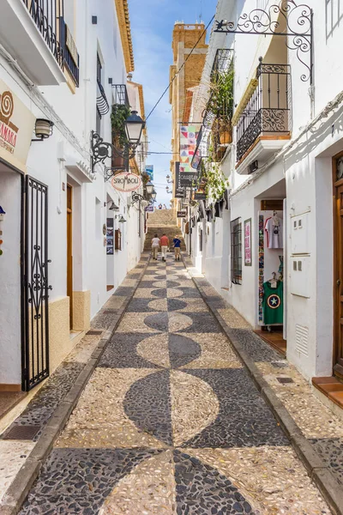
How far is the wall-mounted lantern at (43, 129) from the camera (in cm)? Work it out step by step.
Endpoints: (42, 118), (42, 141)
Actual size ~ 25.1 cm
Size in the image = 141 - 118 = 23 px
Focal length ~ 380 px
Depth = focal length * actual size / size in the image = 380 * 25.1 / 23 = 414.7 cm
